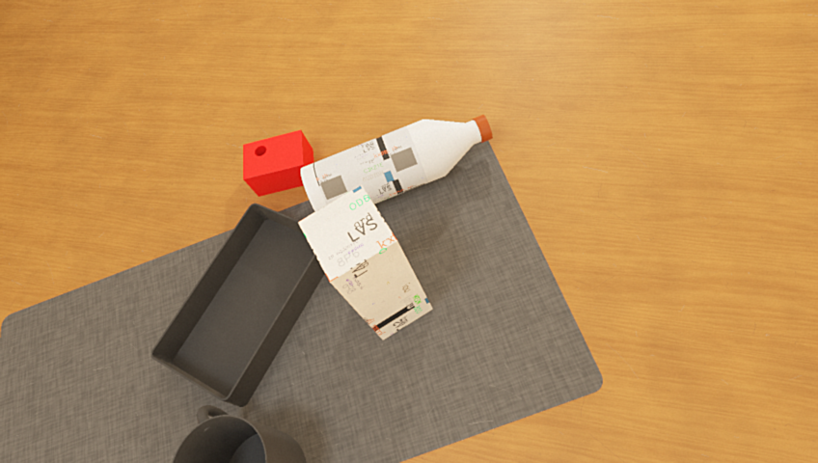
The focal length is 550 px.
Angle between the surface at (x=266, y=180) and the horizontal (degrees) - 90 deg
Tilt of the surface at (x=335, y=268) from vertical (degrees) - 90 deg
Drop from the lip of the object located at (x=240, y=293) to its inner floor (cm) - 3.8 cm
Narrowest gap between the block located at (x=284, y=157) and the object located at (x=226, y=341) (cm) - 3.6 cm
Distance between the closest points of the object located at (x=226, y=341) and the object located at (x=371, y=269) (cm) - 4.6 cm
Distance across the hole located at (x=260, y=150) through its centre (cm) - 1.6 cm
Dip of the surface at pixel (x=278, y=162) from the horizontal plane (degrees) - 0 deg
